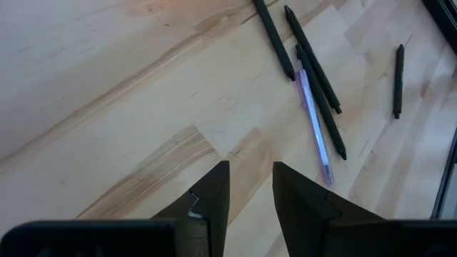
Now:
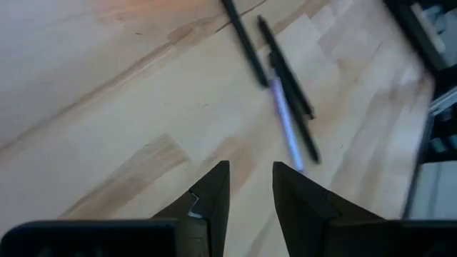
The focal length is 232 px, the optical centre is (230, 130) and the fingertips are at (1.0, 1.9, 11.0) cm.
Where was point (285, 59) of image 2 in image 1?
[312, 51]
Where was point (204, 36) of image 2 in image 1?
[230, 27]
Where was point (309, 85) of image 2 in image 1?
[335, 79]
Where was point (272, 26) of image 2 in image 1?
[298, 17]
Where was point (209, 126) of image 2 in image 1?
[234, 118]
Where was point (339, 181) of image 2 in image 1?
[365, 178]
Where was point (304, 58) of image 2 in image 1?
[330, 51]
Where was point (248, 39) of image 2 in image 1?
[274, 30]
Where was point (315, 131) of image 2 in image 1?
[340, 126]
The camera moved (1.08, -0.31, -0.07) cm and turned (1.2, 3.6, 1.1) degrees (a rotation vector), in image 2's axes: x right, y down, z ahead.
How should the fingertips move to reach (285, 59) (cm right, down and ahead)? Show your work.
In image 1: (312, 51)
Lens distortion: small
Corrected for the turn = (312, 51) rotated by (-1.2, -3.6, -1.1) degrees = (294, 56)
Parallax in x = 294 − 285 = 9 px, too small to triangulate
Depth ≈ 28.8 cm
Right of the camera = (x − centre x) × depth / focal length = (285 − 230) × 28.8 / 232 = 6.8 cm
Down from the camera = (y − centre y) × depth / focal length = (59 − 130) × 28.8 / 232 = -8.8 cm
From the fingertips = (right, down, depth) − fingertips = (6.8, -8.8, 28.8) − (1.0, 1.9, 11.0) = (5.8, -10.7, 17.8) cm
If I closed now, would that point be between the fingertips? no
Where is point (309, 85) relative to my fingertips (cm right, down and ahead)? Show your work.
In image 1: (335, 79)
Lens distortion: small
Corrected for the turn = (335, 79) rotated by (-1.2, -3.6, -1.1) degrees = (317, 84)
Parallax in x = 317 − 309 = 8 px, too small to triangulate
Depth ≈ 31.2 cm
Right of the camera = (x − centre x) × depth / focal length = (309 − 230) × 31.2 / 232 = 10.6 cm
Down from the camera = (y − centre y) × depth / focal length = (85 − 130) × 31.2 / 232 = -6.1 cm
From the fingertips = (right, down, depth) − fingertips = (10.6, -6.1, 31.2) − (1.0, 1.9, 11.0) = (9.6, -8.0, 20.2) cm
If I closed now, would that point be between the fingertips? no
